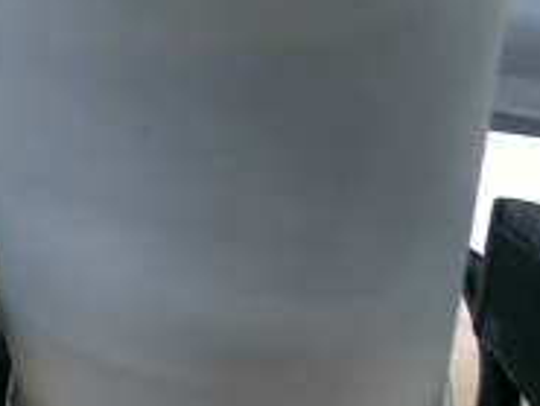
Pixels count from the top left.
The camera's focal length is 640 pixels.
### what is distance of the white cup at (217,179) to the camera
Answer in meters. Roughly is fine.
0.05 meters.

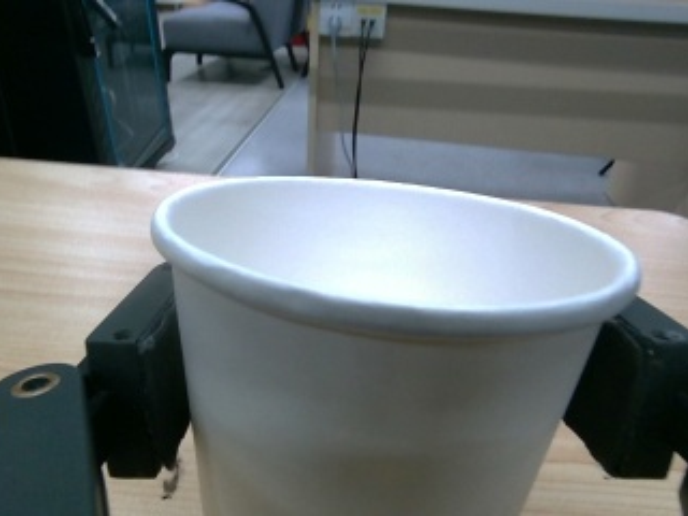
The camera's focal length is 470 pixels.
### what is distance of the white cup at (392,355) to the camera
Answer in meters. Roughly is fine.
0.05 meters.

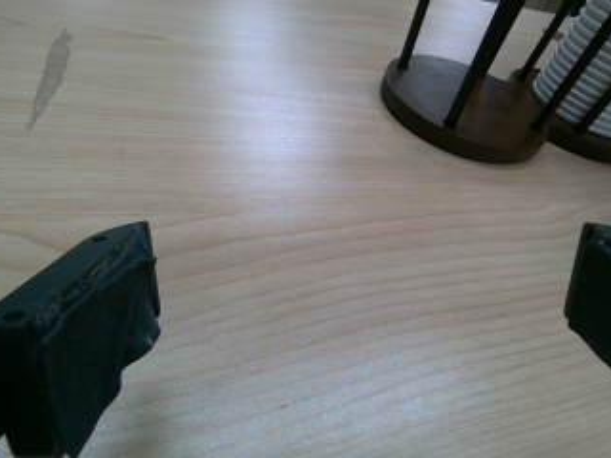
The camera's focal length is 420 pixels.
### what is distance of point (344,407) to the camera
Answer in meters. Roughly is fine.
0.12 meters.

